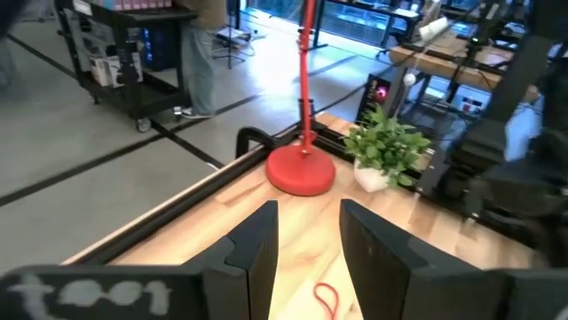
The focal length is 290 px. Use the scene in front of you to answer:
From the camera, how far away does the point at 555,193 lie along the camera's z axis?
0.766 feet

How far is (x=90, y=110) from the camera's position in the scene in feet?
7.764

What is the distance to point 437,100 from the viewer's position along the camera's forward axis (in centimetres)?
284.5

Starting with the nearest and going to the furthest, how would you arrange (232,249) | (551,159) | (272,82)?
(232,249)
(551,159)
(272,82)

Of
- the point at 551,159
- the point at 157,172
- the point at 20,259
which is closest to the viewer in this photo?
the point at 551,159

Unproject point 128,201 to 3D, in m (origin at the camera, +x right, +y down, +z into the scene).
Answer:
(-0.898, 0.219, 1.629)

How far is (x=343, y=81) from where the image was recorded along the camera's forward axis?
147.31 inches

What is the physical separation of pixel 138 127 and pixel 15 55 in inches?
83.69

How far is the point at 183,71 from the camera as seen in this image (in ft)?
7.289

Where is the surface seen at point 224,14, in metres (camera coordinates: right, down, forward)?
(-0.420, -1.022, 1.972)

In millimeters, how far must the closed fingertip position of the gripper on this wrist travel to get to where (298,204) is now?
443

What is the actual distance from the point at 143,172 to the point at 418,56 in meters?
1.847

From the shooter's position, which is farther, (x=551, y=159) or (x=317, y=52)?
(x=317, y=52)

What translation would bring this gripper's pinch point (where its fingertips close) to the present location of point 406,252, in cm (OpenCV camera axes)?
(1.8, 0.1, -4.4)

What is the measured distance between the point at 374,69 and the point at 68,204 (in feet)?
13.441

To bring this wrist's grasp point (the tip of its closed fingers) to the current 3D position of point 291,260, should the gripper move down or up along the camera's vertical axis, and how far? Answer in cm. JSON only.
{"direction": "down", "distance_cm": 13.1}

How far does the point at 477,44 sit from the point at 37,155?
2.783 meters

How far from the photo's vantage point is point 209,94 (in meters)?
2.401

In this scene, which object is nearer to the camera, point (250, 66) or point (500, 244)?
point (500, 244)

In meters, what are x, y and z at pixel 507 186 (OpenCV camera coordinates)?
(0.198, 0.021, 0.254)

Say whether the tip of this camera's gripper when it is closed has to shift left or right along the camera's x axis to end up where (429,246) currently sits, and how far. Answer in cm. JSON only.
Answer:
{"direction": "right", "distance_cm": 2.5}

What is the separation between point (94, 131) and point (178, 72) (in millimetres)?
767

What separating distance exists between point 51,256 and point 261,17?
17.572ft

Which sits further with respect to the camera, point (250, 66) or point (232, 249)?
point (250, 66)

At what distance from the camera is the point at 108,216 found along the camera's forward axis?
1.524m

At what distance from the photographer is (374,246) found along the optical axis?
7.6 cm

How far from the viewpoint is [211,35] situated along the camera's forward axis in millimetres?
2061
